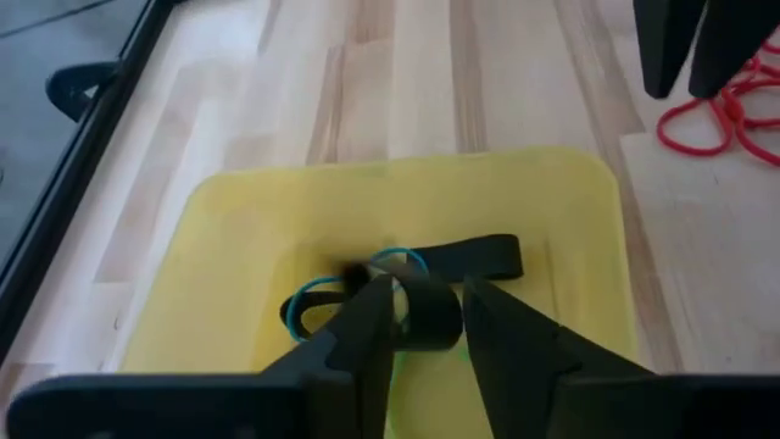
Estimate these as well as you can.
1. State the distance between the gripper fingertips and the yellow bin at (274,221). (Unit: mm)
roughly 133 mm
